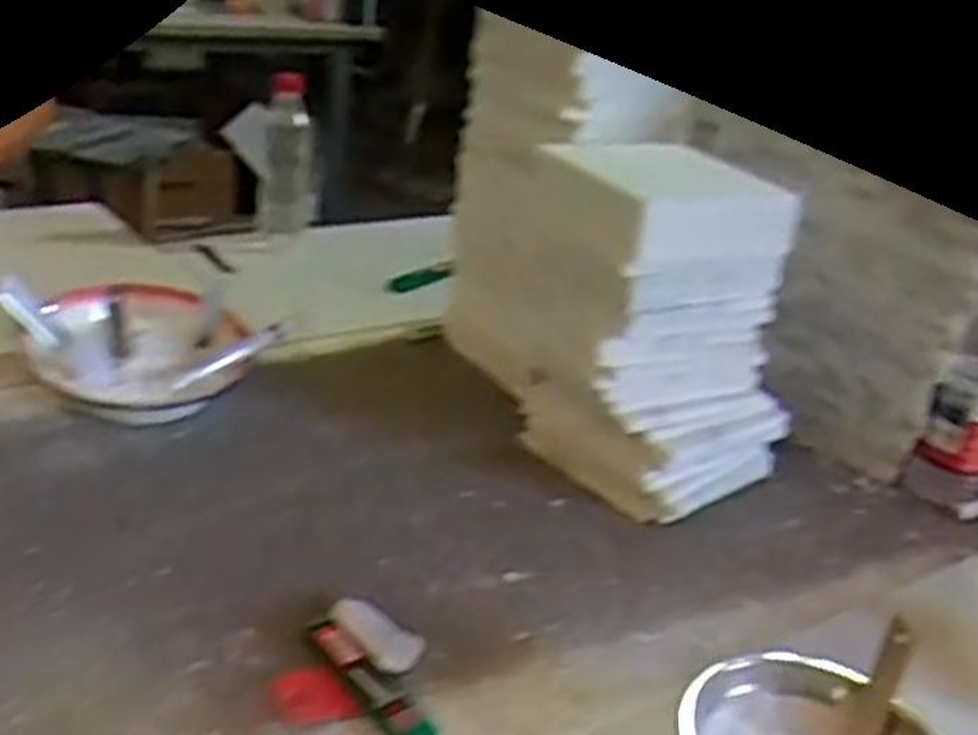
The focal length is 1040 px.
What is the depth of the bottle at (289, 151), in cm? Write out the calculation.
Endpoints: (295, 71), (285, 233)
Physical size ≈ 20.3 cm
Size in the image = √((295 − 285)² + (233 − 71)²) = 162 px
Distance from the camera = focal length × physical size / size in the image = 1040 × 20.3 / 162 = 130.3 cm
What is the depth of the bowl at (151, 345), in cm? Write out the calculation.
Endpoints: (25, 359), (253, 360)
Physical size ≈ 20.1 cm
Size in the image = √((253 − 25)² + (360 − 359)²) = 228 px
Distance from the camera = focal length × physical size / size in the image = 1040 × 20.1 / 228 = 91.7 cm
